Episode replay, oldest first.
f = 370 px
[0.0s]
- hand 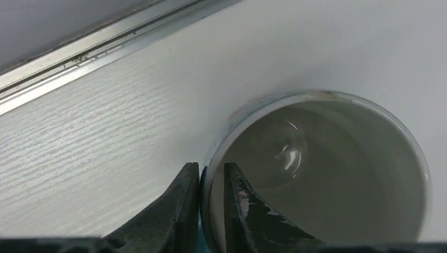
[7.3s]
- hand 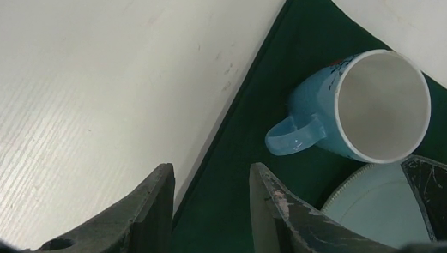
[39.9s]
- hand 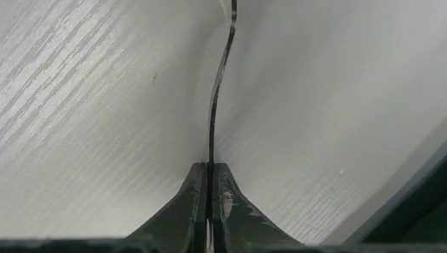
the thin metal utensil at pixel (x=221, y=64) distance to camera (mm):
140
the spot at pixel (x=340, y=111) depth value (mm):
154
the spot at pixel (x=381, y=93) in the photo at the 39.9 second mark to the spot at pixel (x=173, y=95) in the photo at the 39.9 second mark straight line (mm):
85
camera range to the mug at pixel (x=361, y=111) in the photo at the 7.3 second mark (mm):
330
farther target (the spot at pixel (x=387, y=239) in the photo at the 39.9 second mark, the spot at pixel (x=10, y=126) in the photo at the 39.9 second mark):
spot at pixel (x=387, y=239) in the photo at the 39.9 second mark
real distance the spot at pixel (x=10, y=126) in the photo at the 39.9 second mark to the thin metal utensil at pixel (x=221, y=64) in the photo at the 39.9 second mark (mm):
81
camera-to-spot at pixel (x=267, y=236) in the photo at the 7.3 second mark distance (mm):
95
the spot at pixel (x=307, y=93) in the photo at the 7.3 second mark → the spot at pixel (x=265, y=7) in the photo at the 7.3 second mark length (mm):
105
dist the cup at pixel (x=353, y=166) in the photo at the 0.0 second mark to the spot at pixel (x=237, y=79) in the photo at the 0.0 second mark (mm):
93
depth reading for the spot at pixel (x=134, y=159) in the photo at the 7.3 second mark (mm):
317
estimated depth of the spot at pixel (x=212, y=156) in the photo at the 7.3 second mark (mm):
331
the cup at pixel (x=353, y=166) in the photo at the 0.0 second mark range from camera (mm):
166
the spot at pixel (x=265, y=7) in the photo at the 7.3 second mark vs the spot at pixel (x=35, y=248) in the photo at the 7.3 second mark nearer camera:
spot at pixel (x=35, y=248) in the photo at the 7.3 second mark
